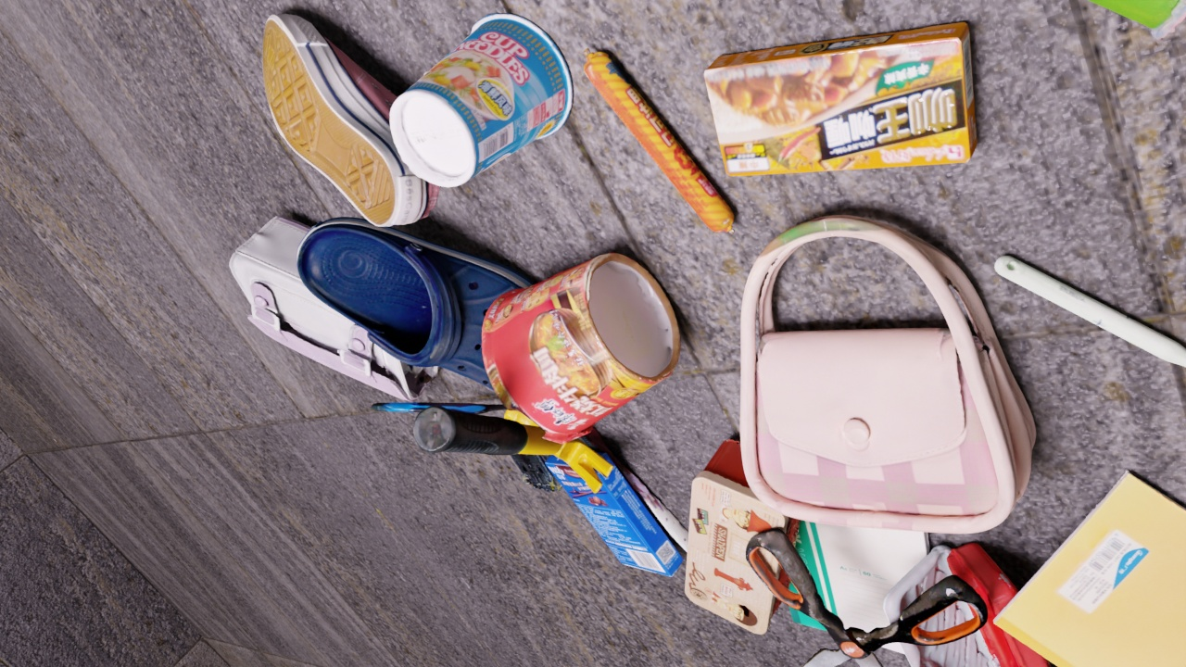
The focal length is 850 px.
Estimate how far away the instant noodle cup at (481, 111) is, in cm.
60.4
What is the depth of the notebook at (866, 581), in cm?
78.2
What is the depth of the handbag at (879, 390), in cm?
59.8
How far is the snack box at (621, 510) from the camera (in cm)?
88.7
